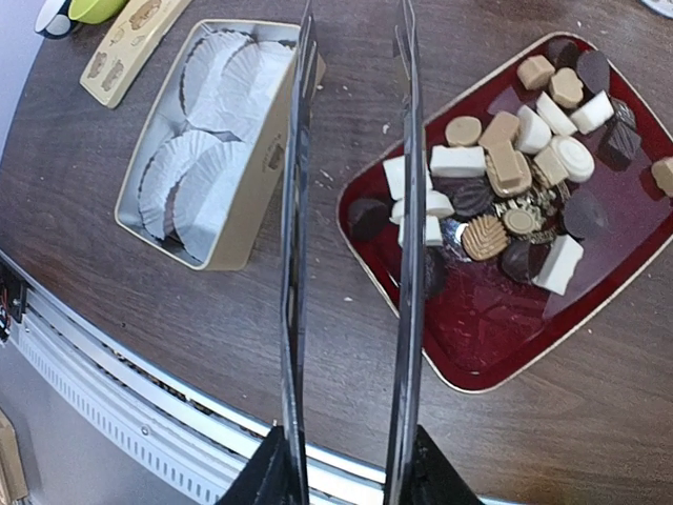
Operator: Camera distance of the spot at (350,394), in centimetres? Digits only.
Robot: 24.7
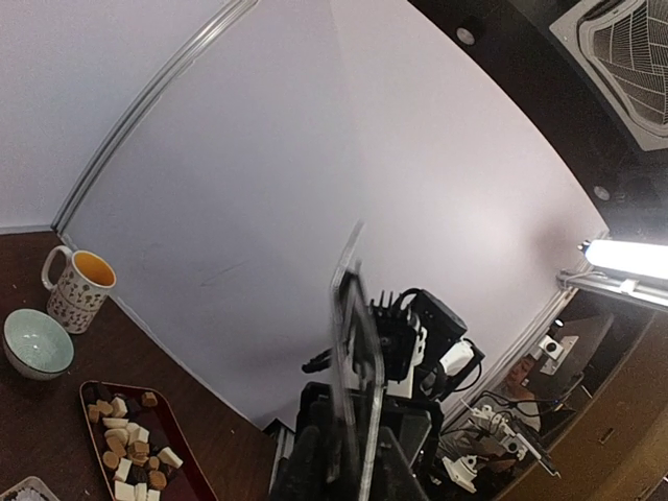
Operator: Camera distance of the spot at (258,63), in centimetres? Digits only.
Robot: 67.9
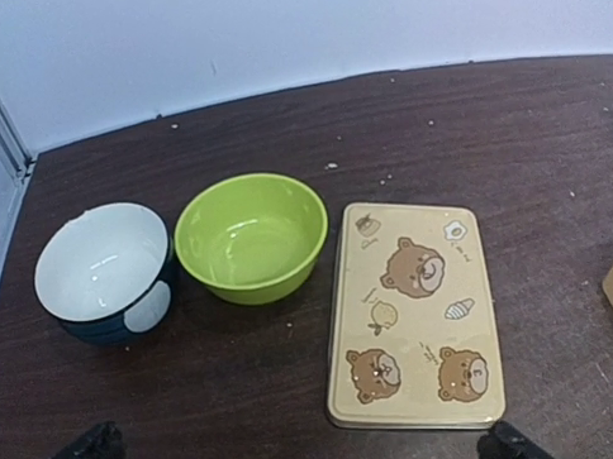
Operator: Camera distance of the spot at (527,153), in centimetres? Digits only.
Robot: 42.5
